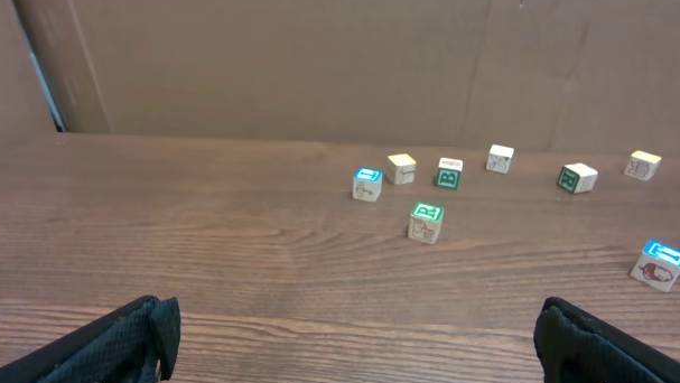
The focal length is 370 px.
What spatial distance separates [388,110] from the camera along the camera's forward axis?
60.4 centimetres

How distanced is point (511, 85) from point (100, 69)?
70.0 cm

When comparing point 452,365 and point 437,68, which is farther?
point 437,68

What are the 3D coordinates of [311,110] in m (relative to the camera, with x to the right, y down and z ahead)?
(-0.048, -0.139, 0.622)

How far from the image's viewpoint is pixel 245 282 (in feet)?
1.103

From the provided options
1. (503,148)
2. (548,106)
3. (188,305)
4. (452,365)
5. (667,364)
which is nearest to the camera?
(667,364)

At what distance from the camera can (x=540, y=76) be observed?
0.553 meters

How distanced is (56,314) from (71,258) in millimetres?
76

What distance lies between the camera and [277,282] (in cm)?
33.7

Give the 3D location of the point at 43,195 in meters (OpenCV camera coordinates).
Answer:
(-0.380, 0.005, 0.463)

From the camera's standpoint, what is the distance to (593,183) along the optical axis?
1.577 ft

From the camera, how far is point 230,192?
1.567 ft

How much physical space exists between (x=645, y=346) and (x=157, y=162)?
58.8cm

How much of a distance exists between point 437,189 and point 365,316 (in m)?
0.239

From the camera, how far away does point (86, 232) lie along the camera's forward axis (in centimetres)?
39.7

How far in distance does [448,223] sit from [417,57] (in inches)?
10.96

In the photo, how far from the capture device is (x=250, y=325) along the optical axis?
0.295 m

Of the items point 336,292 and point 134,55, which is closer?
point 336,292

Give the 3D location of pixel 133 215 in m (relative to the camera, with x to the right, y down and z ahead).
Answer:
(-0.241, 0.028, 0.426)

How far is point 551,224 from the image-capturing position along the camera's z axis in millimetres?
423

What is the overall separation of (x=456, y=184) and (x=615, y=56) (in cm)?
32.1

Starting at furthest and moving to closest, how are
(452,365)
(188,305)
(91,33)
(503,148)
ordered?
(91,33) → (503,148) → (188,305) → (452,365)

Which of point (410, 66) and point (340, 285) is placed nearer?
point (340, 285)
